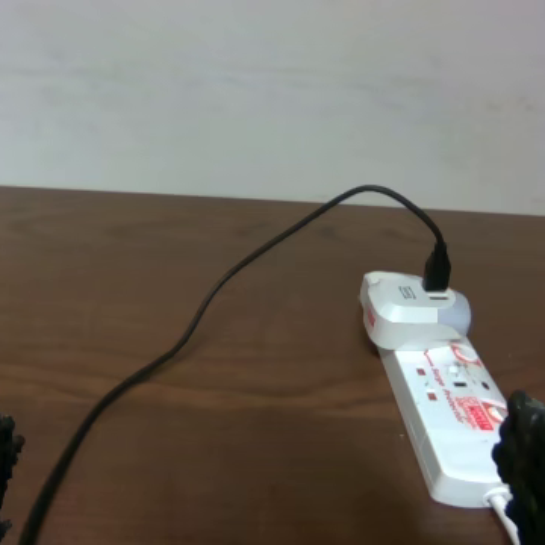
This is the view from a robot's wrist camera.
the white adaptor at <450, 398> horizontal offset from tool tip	right by 5.0 in
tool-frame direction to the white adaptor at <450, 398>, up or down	down
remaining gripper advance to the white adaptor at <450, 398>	6.8 in
